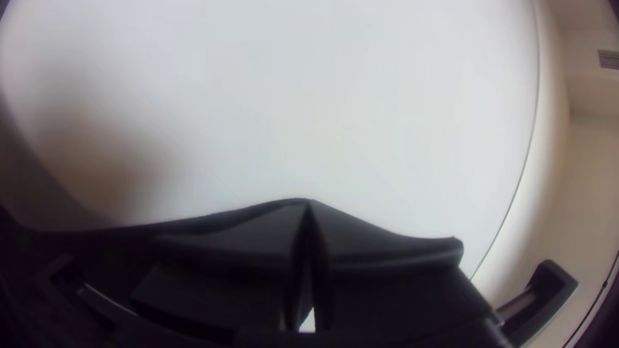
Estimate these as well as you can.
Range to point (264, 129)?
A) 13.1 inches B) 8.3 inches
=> B
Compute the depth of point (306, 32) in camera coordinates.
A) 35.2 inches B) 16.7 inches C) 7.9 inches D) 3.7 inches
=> C
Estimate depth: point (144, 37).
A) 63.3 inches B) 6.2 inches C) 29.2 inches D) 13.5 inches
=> B
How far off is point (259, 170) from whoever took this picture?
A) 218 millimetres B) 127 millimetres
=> A
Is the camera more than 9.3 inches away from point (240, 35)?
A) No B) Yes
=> A
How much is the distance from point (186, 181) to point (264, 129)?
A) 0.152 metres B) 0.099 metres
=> B
